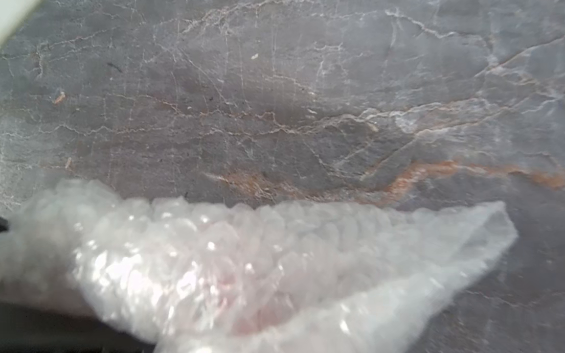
[INFO] far object the surface at x=532, y=165 vs the surface at x=96, y=157: surface at x=96, y=157
[INFO] depth of the surface at x=537, y=330 (cm): 14.3
[INFO] measured depth of the surface at x=477, y=45 (cm): 17.6
[INFO] the surface at x=547, y=172 z distance from camera (cm): 15.8
[INFO] 3D dist the surface at x=559, y=161 to the surface at x=532, y=165 (cm): 1.1
[INFO] the surface at x=370, y=149 camera distance (cm): 17.2
[INFO] est. distance the surface at x=537, y=330 to the surface at x=477, y=45 (cm): 12.4
